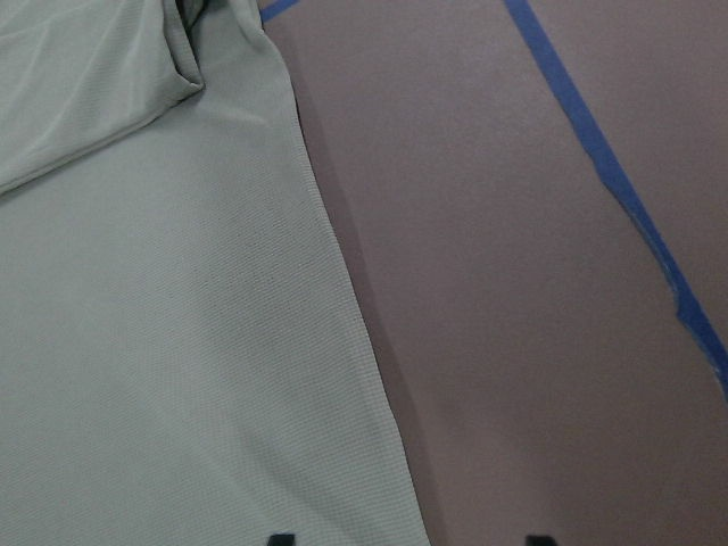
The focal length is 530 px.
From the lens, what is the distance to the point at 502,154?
0.25 metres

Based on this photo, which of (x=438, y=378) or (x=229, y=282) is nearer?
(x=438, y=378)

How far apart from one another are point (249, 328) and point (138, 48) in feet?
0.69

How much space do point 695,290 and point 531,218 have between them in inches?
2.80

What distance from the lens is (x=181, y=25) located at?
1.079 ft

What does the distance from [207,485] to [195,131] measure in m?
0.20

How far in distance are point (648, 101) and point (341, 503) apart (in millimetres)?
227

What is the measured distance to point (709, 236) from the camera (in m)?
0.21

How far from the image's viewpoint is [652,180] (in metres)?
0.23

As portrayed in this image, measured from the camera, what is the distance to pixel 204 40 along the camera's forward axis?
13.47 inches

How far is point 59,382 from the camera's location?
309 millimetres

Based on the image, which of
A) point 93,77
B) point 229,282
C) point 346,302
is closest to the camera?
point 346,302

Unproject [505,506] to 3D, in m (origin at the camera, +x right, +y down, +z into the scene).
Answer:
(0.057, 0.096, 0.215)

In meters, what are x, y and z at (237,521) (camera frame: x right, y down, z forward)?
(-0.062, 0.121, 0.253)

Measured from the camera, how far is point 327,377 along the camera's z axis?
0.26 metres

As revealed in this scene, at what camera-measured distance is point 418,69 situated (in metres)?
0.28

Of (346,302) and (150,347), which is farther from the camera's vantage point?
(150,347)

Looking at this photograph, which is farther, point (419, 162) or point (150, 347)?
point (150, 347)

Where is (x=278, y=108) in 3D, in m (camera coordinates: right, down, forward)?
(-0.051, -0.094, 0.304)

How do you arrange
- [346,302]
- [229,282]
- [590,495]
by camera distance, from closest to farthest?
1. [590,495]
2. [346,302]
3. [229,282]

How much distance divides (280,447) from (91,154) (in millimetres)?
236

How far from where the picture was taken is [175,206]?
12.39 inches

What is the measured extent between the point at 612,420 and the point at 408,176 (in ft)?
0.47
